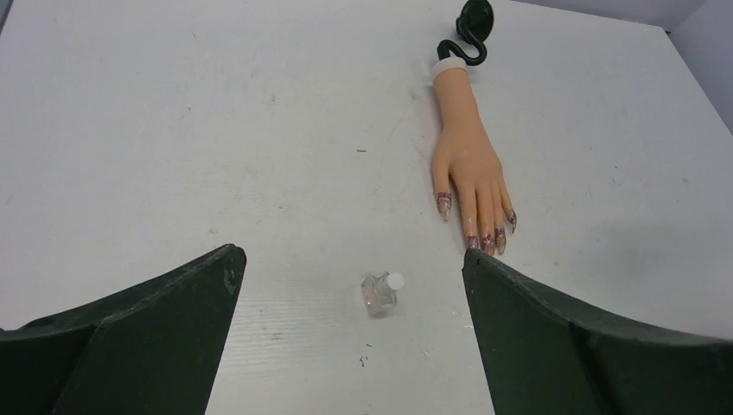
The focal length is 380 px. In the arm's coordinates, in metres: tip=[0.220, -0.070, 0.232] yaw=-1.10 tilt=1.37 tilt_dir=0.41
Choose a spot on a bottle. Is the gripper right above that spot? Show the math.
Bottle: pixel (380, 287)
Spot straight below the gripper: (297, 338)
Offset right in the image ≈ 0.066 m
Offset up in the image ≈ 0.039 m
Image right, in the arm's axes = (cos(yaw), sin(yaw)) = (cos(-1.10), sin(-1.10)) = (0.454, -0.891)
Image up, in the arm's axes = (-sin(yaw), cos(yaw)) = (0.891, 0.454)
Move = offset right * image right + offset up * image up = 0.066 * (0.454, -0.891) + 0.039 * (0.891, 0.454) = (0.065, -0.041) m
Target = tip + move = (0.220, -0.070) + (0.065, -0.041) = (0.285, -0.111) m
Length of the move = sqrt(0.065^2 + (-0.041)^2) = 0.077 m
Lined up (within 0.02 m)? 0.077 >= 0.02, so no
